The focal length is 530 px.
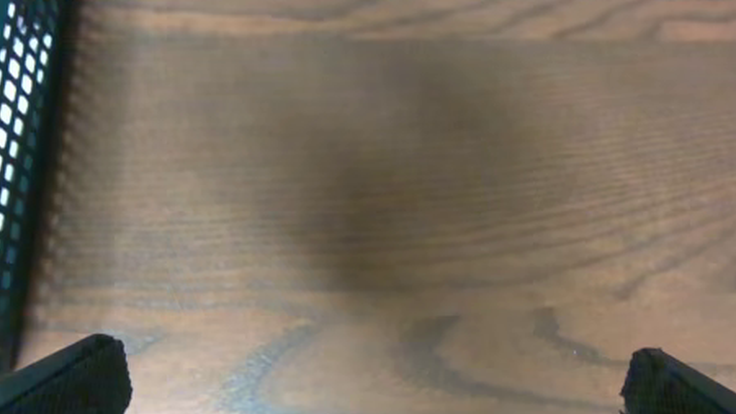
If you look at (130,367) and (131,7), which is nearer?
(130,367)

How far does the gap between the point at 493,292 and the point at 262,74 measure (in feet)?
0.63

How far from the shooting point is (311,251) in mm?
300

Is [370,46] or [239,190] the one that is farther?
[370,46]

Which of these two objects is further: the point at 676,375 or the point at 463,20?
the point at 463,20

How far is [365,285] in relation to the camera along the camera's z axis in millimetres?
297

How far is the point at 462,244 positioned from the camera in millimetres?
311

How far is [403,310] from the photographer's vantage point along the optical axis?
0.30 m

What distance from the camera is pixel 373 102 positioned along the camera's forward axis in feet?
1.09

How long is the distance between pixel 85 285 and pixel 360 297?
145mm

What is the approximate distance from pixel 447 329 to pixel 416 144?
11.1 centimetres

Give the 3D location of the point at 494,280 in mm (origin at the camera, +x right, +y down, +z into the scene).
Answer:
(73, 42, 306)

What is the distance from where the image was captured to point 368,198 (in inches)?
12.30

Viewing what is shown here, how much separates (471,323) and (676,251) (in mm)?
140

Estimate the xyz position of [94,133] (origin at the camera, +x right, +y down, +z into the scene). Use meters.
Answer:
(-0.158, -0.043, 0.305)

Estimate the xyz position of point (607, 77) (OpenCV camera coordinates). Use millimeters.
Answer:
(164, -88, 357)

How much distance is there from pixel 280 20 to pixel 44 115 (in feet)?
0.49

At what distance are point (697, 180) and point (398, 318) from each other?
0.22m

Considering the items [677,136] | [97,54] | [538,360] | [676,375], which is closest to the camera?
[676,375]

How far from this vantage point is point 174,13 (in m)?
0.33

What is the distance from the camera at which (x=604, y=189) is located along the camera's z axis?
0.33 metres

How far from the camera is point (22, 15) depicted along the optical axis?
259 millimetres

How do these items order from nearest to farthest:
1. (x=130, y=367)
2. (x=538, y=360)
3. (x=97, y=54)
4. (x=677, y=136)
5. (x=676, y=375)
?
(x=676, y=375)
(x=130, y=367)
(x=538, y=360)
(x=97, y=54)
(x=677, y=136)
